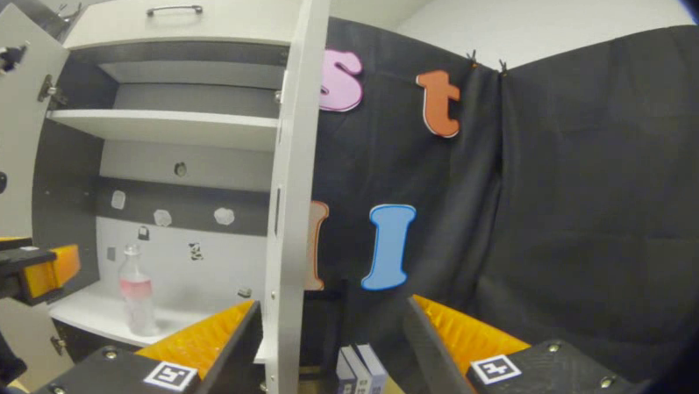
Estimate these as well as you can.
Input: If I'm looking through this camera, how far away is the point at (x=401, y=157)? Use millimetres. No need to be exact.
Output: Depth: 872 millimeters.
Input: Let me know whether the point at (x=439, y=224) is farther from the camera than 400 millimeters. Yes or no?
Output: Yes.
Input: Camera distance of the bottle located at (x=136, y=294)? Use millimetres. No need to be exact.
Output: Roughly 351 millimeters.
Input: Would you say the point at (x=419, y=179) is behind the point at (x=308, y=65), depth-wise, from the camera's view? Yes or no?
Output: Yes.
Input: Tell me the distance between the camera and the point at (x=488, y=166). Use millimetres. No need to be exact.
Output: 961 millimeters or so.
